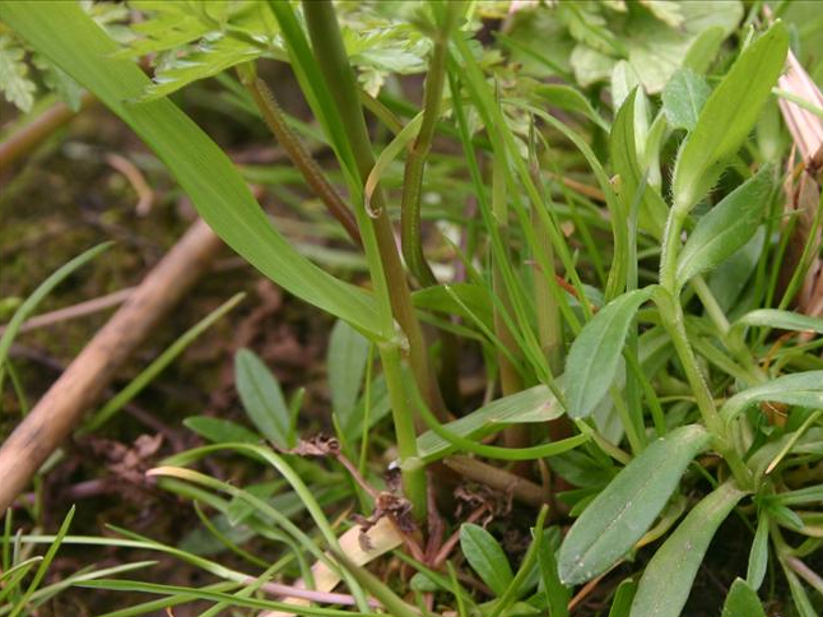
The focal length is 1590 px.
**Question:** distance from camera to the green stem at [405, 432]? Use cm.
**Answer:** 21.2 cm

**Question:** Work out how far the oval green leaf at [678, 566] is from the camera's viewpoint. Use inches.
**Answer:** 7.9 in

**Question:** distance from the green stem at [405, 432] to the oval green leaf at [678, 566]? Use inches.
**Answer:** 1.6 in

